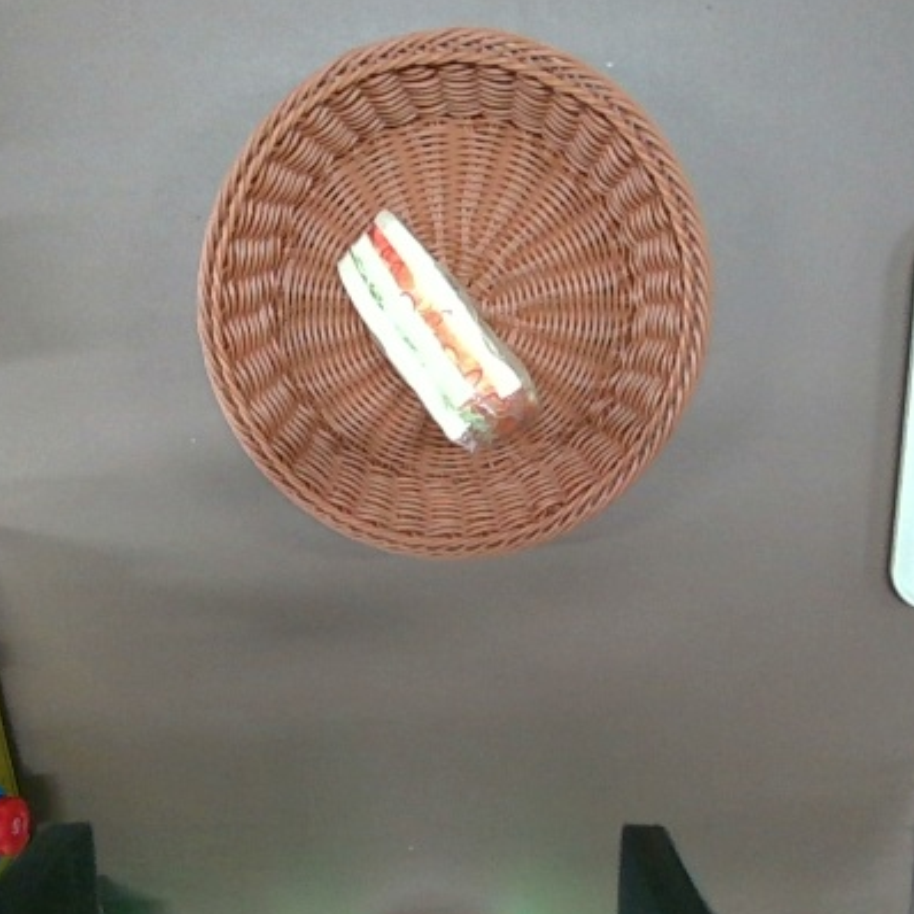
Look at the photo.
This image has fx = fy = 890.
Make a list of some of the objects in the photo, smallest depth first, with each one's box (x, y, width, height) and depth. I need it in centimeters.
1. packaged bread: [338, 211, 199, 239], 45.9 cm
2. brown wicker basket: [200, 30, 510, 526], 53.2 cm

